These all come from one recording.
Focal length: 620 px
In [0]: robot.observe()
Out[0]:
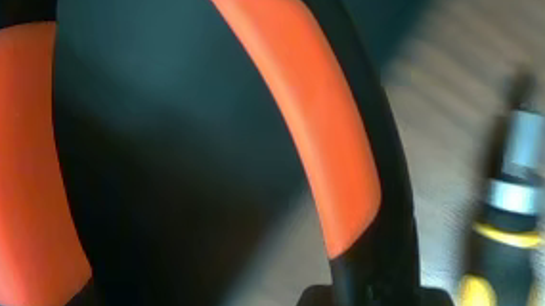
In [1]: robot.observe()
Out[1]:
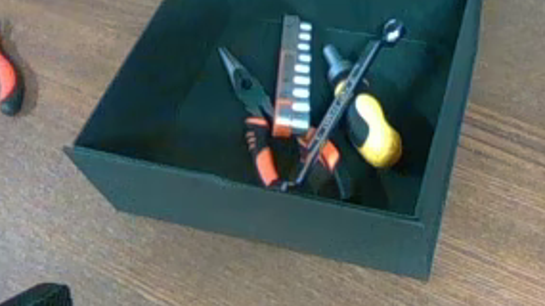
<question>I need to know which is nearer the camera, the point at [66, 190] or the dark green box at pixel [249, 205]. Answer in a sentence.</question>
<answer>The point at [66, 190] and the dark green box at pixel [249, 205] differ in depth, and the closer of them is the dark green box at pixel [249, 205].</answer>
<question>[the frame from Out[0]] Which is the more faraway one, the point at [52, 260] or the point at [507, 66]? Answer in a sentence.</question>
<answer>Checking the point at [52, 260] against the point at [507, 66], the farther from the camera turns out to be the point at [507, 66].</answer>
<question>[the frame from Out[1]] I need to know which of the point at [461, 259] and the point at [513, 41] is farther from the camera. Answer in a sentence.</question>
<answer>Of the pair the point at [461, 259] and the point at [513, 41], the one farther out is the point at [513, 41].</answer>
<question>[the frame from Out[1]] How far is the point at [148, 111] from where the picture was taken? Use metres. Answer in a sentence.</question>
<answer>The distance from the camera to the point at [148, 111] comes out to 0.425 metres.</answer>
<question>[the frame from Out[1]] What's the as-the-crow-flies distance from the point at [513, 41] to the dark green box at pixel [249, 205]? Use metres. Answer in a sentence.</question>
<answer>The point at [513, 41] and the dark green box at pixel [249, 205] sit about 0.238 metres from each other.</answer>
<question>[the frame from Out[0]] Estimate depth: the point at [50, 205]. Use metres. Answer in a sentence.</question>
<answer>Along the camera's viewing axis, the point at [50, 205] is 0.088 metres out.</answer>
